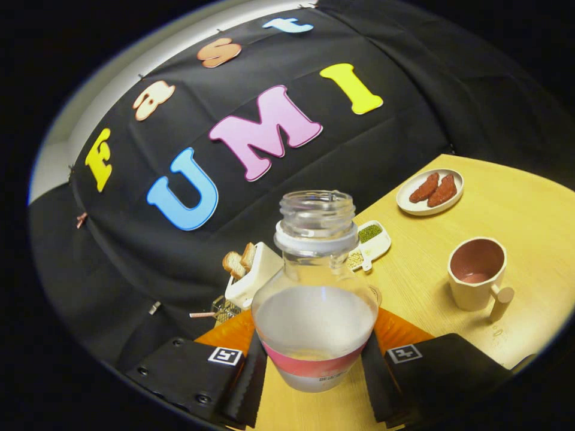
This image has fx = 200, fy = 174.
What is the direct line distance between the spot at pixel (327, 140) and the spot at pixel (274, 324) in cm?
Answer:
70.7 centimeters
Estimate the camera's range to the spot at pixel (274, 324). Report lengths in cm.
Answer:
7.5 centimeters
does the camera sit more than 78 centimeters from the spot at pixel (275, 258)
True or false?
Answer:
false
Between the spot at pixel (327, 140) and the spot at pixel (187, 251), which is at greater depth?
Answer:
the spot at pixel (187, 251)
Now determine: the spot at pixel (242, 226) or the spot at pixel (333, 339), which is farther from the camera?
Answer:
the spot at pixel (242, 226)
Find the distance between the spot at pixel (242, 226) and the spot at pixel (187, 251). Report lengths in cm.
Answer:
28.8 centimeters
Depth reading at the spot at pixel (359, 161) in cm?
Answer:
67.9 centimeters
